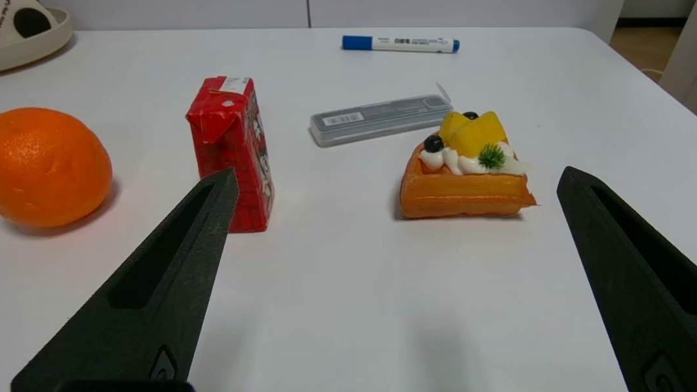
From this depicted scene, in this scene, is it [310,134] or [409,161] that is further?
[310,134]

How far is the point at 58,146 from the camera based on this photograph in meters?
0.27

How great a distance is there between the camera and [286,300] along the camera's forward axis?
0.24m

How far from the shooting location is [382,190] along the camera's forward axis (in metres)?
0.32

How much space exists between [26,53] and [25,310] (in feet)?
1.39

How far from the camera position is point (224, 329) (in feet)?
0.76

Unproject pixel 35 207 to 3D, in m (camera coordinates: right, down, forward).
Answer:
(-0.195, 0.007, 0.268)

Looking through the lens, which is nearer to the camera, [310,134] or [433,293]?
[433,293]

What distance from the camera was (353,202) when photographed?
313mm

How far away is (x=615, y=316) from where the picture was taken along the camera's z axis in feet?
0.31

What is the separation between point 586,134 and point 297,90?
29.1 centimetres

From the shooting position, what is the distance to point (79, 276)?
26.6 centimetres

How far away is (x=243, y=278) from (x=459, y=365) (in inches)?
5.29

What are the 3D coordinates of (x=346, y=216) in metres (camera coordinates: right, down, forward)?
(-0.001, 0.015, 0.301)

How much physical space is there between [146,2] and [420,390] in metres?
0.65

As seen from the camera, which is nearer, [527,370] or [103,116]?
[527,370]

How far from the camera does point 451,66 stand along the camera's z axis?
50.8cm

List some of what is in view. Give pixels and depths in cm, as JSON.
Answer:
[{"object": "wedge", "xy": [15, 17], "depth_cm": 55.3}]
